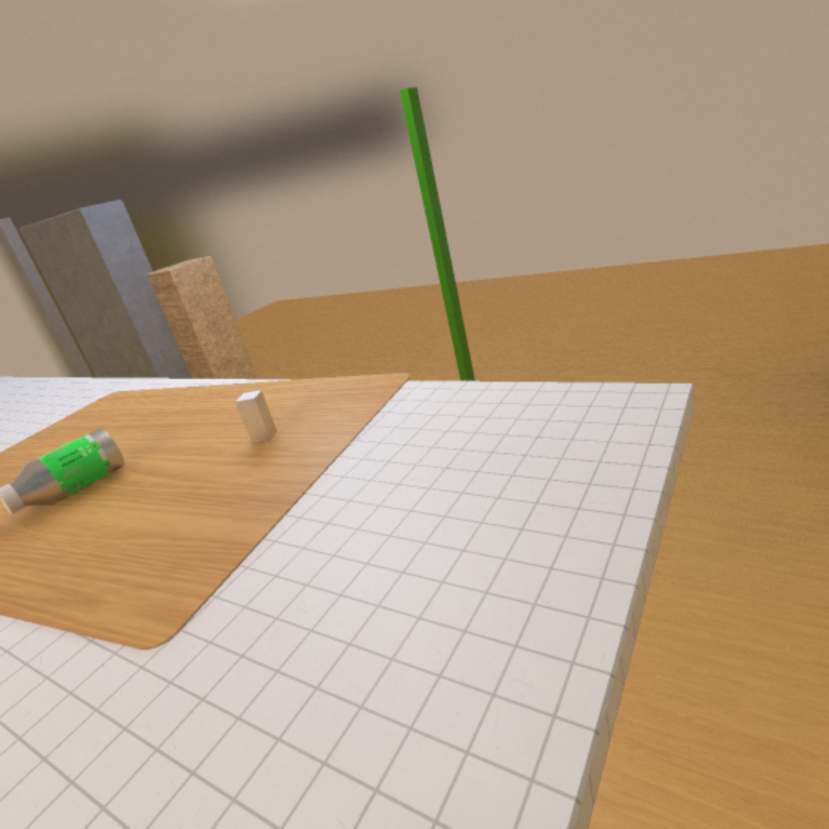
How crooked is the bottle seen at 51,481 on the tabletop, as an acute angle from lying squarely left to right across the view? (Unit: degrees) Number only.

51

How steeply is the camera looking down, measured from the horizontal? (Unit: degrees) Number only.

25

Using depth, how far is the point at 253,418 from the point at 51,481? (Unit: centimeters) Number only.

22.0

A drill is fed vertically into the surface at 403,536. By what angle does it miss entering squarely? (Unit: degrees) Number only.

0

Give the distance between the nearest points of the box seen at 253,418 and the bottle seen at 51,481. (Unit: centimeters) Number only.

15.1

